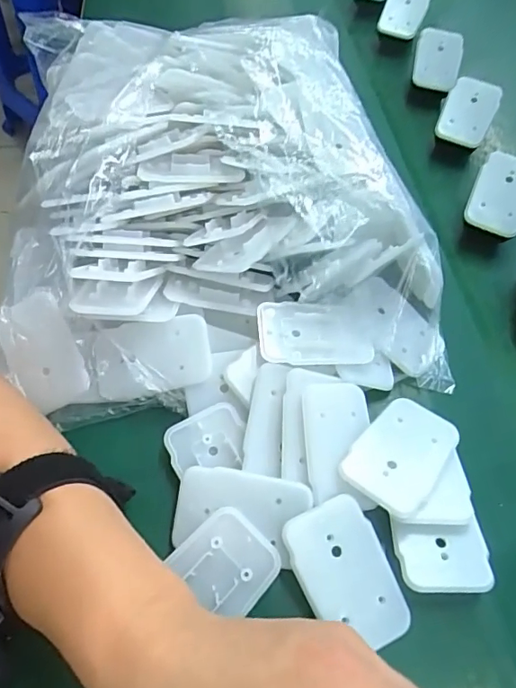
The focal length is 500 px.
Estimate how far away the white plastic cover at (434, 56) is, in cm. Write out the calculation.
Edges: (443, 30), (431, 89)
Real span ≈ 5.8 cm
Span in the image = √((443 - 431)² + (89 - 30)²) = 60 px
Depth = focal length × real span / span in the image = 500 × 5.8 / 60 = 48.3 cm
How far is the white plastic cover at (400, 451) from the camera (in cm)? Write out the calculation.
Edges: (433, 413), (369, 498)
Real span ≈ 5.7 cm
Span in the image = √((433 - 369)² + (498 - 413)²) = 106 px
Depth = focal length × real span / span in the image = 500 × 5.7 / 106 = 26.9 cm
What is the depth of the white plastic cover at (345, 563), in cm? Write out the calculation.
Edges: (311, 509), (380, 649)
Real span ≈ 7.6 cm
Span in the image = √((380 - 311)² + (649 - 509)²) = 156 px
Depth = focal length × real span / span in the image = 500 × 7.6 / 156 = 24.4 cm
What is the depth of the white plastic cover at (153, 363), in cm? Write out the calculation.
Edges: (95, 366), (210, 350)
Real span ≈ 6.9 cm
Span in the image = √((210 - 95)² + (366 - 350)²) = 116 px
Depth = focal length × real span / span in the image = 500 × 6.9 / 116 = 29.7 cm
